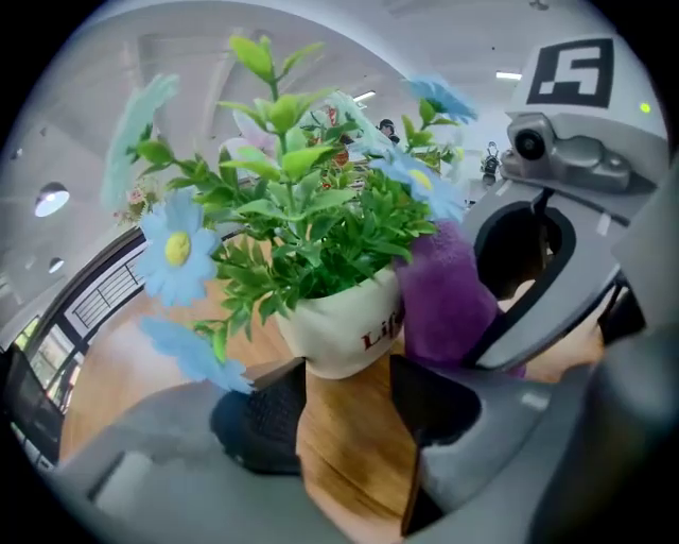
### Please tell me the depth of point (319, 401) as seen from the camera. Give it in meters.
I'd say 0.104 m.

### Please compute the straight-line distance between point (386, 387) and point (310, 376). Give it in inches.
About 2.5 in, straight-line.

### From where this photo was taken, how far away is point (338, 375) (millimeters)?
About 110 mm from the camera.

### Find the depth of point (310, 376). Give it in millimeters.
122 mm or so.

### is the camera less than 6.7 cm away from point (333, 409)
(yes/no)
No

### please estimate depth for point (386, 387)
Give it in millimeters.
That's 106 mm.

